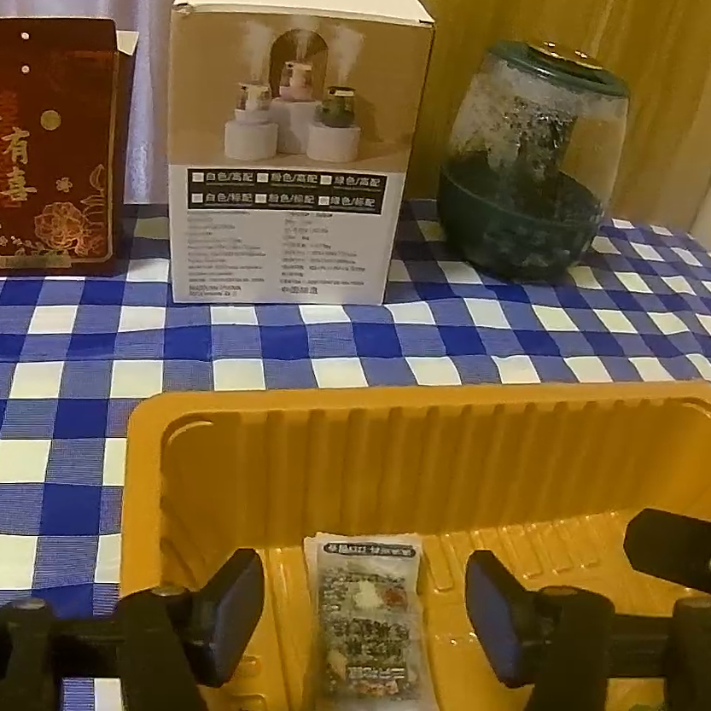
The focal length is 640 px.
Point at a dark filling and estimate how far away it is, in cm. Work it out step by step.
Pixel: (371, 626)
Edge pixels: (315, 635), (425, 632)
Size in the image = √((425 − 315)² + (635 − 632)²) = 110 px
Actual size ≈ 4.0 cm
Distance = focal length × actual size / size in the image = 640 × 4.0 / 110 = 23.3 cm
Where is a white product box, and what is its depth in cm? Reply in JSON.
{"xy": [300, 150], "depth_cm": 32.5}
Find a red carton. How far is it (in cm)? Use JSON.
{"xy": [29, 150], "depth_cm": 31.2}
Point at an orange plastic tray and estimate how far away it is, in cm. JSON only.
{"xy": [436, 430], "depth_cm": 25.7}
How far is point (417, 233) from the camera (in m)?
0.49
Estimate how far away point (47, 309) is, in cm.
35.1
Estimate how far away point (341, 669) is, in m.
0.21
